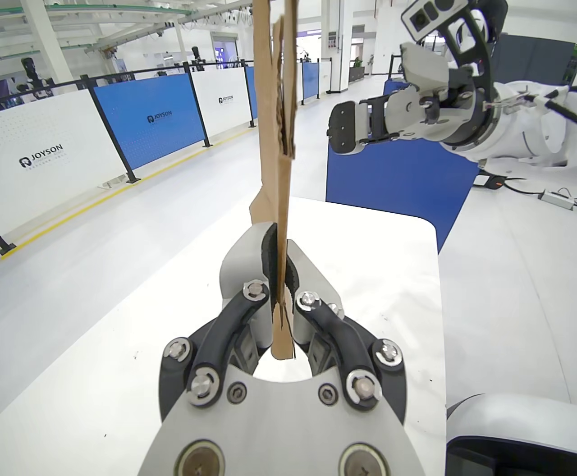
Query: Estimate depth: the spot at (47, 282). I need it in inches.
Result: 54.8 in, roughly.
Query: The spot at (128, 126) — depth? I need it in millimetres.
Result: 2456 mm or so.
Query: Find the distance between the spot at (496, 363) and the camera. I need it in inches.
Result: Looks like 33.4 in.
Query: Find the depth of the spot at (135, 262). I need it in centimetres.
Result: Depth: 149.6 cm.
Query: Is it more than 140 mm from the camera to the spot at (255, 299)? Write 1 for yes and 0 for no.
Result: 0
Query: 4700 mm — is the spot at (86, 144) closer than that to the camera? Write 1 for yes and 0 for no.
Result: 1
